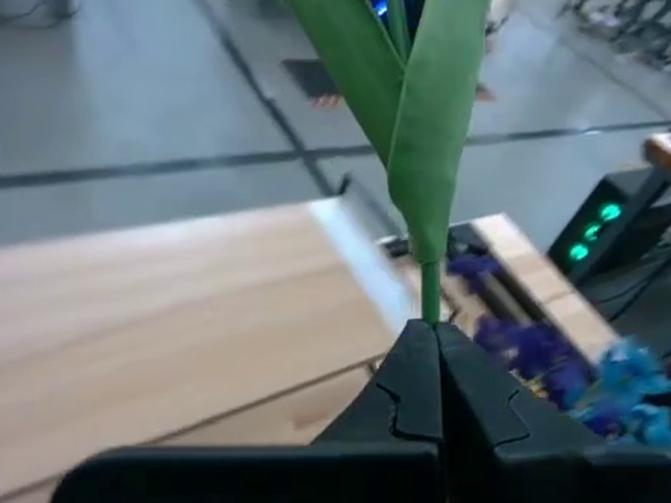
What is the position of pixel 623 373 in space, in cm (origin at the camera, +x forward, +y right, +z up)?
(26.5, 16.7, -7.1)

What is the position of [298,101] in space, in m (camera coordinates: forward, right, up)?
(2.710, -0.192, 0.810)

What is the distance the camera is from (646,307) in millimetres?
1885

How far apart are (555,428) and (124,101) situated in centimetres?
259.7

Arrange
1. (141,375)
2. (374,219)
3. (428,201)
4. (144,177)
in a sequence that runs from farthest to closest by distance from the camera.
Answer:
(144,177) → (374,219) → (141,375) → (428,201)

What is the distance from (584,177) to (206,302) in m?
2.965

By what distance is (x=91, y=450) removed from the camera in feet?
1.045

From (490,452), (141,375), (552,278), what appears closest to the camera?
(490,452)

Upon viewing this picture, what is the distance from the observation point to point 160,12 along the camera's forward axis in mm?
3020

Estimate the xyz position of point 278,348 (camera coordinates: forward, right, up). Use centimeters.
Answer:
(40.0, -4.4, -7.8)

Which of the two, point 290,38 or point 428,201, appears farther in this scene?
point 290,38

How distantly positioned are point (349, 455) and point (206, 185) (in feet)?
6.990

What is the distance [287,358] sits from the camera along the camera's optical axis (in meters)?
0.395

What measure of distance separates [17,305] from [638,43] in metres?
6.116

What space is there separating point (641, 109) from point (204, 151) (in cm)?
373.0

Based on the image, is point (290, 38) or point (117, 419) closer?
point (117, 419)

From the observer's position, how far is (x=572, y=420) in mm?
61

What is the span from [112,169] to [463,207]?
151.9 cm

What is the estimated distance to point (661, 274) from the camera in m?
1.997

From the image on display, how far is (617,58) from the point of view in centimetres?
480.2

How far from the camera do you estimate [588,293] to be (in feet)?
5.862

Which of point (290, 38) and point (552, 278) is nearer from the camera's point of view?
point (552, 278)

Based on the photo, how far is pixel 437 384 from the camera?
0.074 meters
